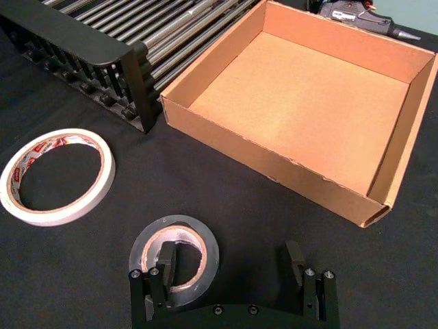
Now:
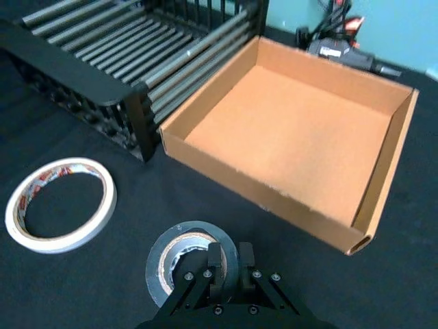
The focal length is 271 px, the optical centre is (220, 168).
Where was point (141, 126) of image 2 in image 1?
[140, 93]
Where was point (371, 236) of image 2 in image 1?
[390, 206]
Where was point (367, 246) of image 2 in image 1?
[384, 217]
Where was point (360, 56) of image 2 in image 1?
[376, 19]
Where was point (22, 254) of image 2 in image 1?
[17, 227]
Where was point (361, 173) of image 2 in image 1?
[376, 143]
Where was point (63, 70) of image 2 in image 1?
[53, 28]
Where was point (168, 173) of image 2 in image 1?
[169, 143]
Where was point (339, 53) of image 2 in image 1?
[353, 17]
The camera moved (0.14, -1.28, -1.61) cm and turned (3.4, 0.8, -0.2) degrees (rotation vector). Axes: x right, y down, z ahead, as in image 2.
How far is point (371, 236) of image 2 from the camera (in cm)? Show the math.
In image 1: (390, 206)
Lens distortion: small
Corrected for the turn = (390, 206) rotated by (-3.4, -0.8, 0.2) degrees = (386, 223)
Disparity in x = 386 - 371 = 15 px
Pixels from centre = 386 - 220 = 166 px
Depth = (focal length · move right - pixels from centre · move ahead) / disparity = (271 · 0.14 - 166 · (-1.61)) / 15 = (37.94 - (-267.26)) / 15 = 305.2 / 15 = 20.3 cm
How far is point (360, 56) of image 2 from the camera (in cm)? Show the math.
In image 1: (376, 19)
Lens distortion: small
Corrected for the turn = (376, 19) rotated by (-3.4, -0.8, 0.2) degrees = (367, 41)
Disparity in y = 41 - 56 = -15 px
Pixels from centre = 41 - 168 = -127 px
Depth = (focal length · move down - pixels from centre · move ahead) / disparity = (271 · (-1.28) - (-127) · (-1.61)) / (-15) = (-346.88 - 204.47) / (-15) = -551.35 / (-15) = 36.8 cm
